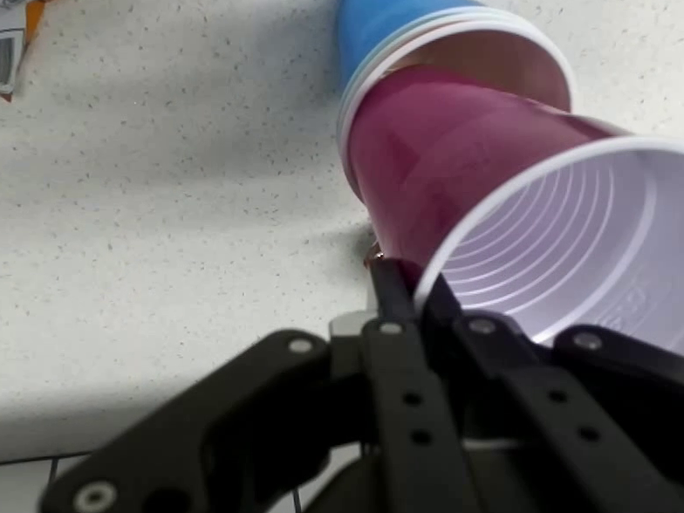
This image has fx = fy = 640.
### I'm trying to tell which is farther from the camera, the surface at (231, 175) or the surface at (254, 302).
surface at (254, 302)

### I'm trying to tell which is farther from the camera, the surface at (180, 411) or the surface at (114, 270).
surface at (114, 270)

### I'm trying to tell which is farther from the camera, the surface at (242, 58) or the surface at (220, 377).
surface at (242, 58)

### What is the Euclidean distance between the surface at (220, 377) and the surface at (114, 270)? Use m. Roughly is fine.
0.34

